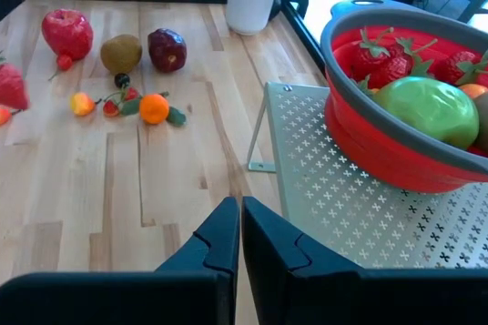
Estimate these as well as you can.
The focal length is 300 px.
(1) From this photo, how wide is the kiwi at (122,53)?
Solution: around 0.068 m
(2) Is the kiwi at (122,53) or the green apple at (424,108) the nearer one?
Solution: the green apple
